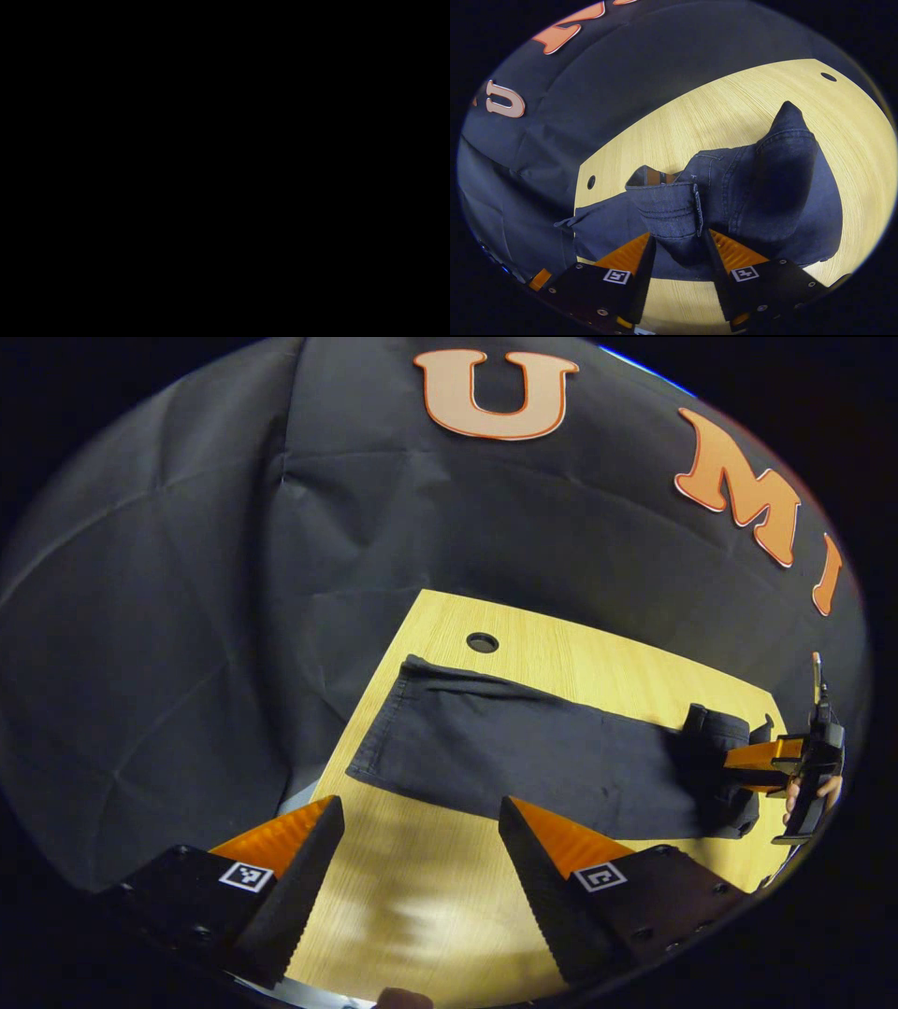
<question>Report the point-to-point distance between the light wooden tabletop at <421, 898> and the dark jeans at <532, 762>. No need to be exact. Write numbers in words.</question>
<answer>Twenty centimetres</answer>
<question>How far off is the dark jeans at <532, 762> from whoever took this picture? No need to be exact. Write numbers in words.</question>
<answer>Thirty-one centimetres</answer>
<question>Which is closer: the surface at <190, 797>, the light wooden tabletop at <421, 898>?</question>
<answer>The light wooden tabletop at <421, 898></answer>
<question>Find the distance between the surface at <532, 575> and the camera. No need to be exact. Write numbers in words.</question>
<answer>Fifty-five centimetres</answer>
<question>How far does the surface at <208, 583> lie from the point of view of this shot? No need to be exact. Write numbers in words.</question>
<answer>Thirty-three centimetres</answer>
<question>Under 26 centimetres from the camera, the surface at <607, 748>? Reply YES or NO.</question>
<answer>NO</answer>
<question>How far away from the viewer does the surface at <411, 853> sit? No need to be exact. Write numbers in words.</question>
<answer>Twenty-three centimetres</answer>
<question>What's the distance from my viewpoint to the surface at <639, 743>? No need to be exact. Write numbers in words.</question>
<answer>Thirty-five centimetres</answer>
